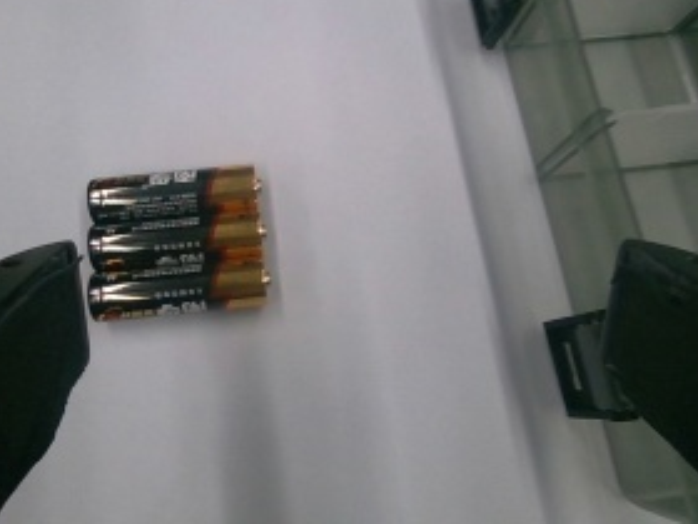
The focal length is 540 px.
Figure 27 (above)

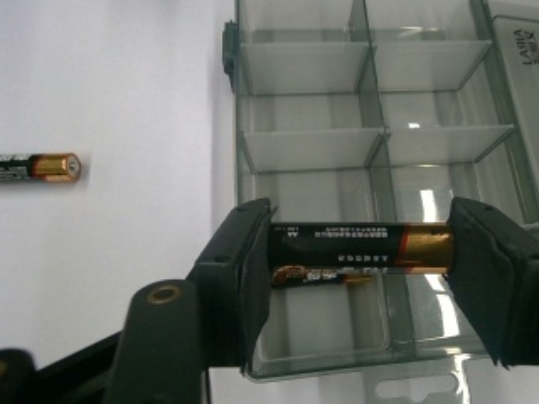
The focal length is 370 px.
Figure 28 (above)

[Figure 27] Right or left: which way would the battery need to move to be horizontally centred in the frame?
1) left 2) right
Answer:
2
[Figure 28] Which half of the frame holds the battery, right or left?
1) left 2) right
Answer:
2
